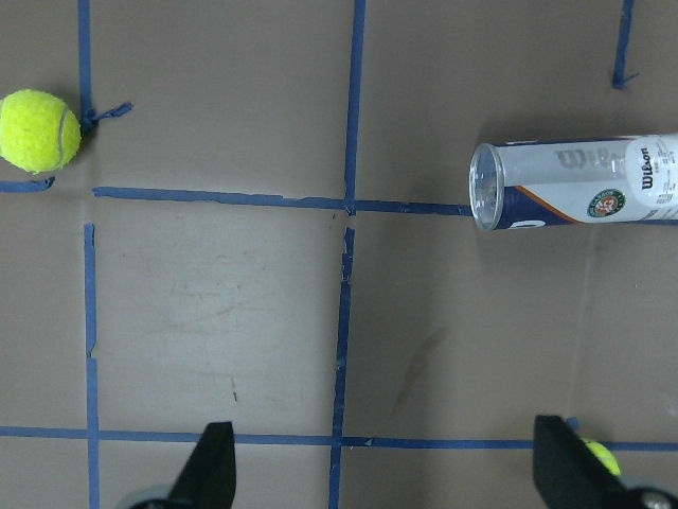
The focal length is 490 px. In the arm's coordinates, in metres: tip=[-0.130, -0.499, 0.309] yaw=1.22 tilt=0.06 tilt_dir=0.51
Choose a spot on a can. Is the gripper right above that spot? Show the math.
Can: at (525, 185)
Spot straight below the gripper: (340, 269)
Offset right in the image: about 0.147 m
Offset up in the image: about 0.078 m
Image right, in the arm's axes = (cos(yaw), sin(yaw)) = (cos(1.22), sin(1.22)) = (0.344, 0.939)
Image up, in the arm's axes = (-sin(yaw), cos(yaw)) = (-0.939, 0.344)
Move = offset right * image right + offset up * image up = 0.147 * (0.344, 0.939) + 0.078 * (-0.939, 0.344) = (-0.023, 0.165) m
Target = tip + move = (-0.130, -0.499) + (-0.023, 0.165) = (-0.153, -0.334) m
Length of the move = sqrt((-0.023)^2 + 0.165^2) = 0.167 m
Lined up (within 0.02 m)? 0.167 >= 0.02, so no
